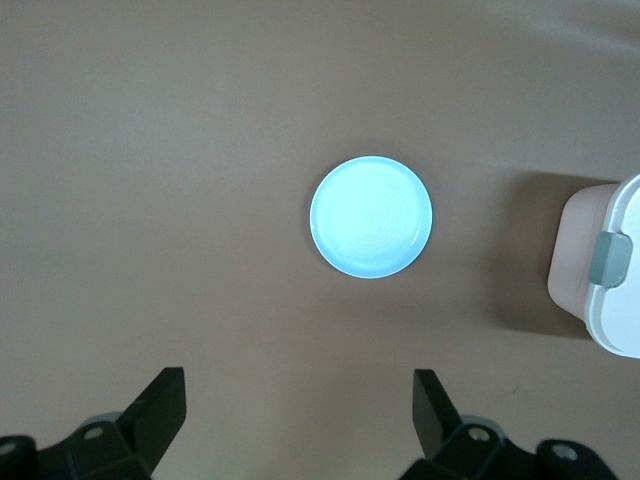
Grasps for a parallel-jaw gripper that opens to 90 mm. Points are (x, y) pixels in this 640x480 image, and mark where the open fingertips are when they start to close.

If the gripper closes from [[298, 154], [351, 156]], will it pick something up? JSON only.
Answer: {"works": false, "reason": "finger_hits_object"}

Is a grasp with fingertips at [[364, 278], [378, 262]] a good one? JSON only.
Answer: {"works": false, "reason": "slips"}

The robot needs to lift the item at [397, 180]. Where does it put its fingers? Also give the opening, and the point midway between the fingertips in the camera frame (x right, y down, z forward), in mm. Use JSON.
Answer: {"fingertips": [[305, 212], [343, 213]], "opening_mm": 59, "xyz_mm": [2, -49, 598]}

